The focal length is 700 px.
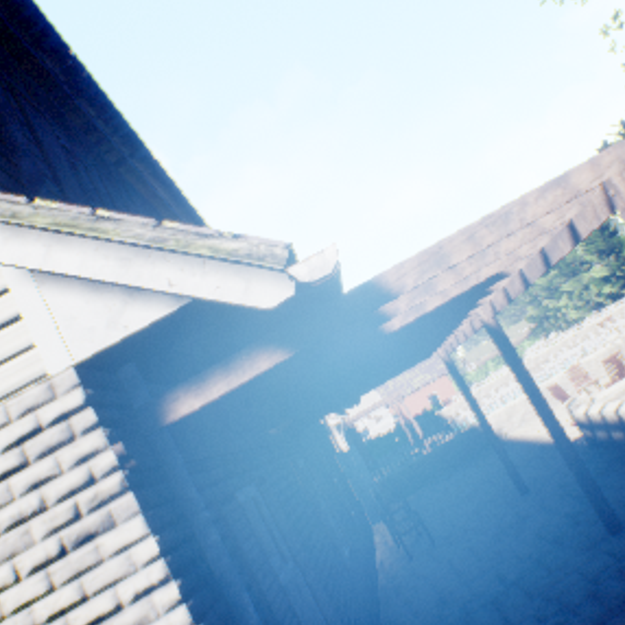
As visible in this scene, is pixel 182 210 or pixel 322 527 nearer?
pixel 322 527

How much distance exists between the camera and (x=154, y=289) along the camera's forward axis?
11.8ft

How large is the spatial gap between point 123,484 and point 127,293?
948 mm

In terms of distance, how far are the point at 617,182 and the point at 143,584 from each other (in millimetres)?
3273

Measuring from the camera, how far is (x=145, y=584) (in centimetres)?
348

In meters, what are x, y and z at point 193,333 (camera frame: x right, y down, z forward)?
(-0.71, 0.12, 4.33)

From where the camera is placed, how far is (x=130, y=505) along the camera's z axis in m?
3.54

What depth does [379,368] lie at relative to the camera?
28.4 feet

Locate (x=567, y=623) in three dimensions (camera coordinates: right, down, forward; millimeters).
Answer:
(2401, 2912, 6555)

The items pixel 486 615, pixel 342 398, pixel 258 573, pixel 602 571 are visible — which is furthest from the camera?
pixel 342 398

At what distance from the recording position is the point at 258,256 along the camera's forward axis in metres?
3.49

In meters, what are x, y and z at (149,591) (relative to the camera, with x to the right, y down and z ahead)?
(-0.76, 1.32, 3.47)

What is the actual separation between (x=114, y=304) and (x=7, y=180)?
121 centimetres

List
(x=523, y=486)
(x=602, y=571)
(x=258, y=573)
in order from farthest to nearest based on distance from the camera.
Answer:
1. (x=523, y=486)
2. (x=602, y=571)
3. (x=258, y=573)

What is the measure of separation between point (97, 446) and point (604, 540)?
6.63m

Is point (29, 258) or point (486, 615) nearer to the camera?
point (29, 258)

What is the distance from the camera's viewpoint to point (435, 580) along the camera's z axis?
35.1ft

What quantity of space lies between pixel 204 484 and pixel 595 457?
955 cm

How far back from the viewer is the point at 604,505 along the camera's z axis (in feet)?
26.5

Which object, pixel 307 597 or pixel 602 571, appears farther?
pixel 602 571

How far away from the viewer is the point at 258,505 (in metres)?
6.44

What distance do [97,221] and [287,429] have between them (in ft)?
25.4

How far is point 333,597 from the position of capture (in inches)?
294
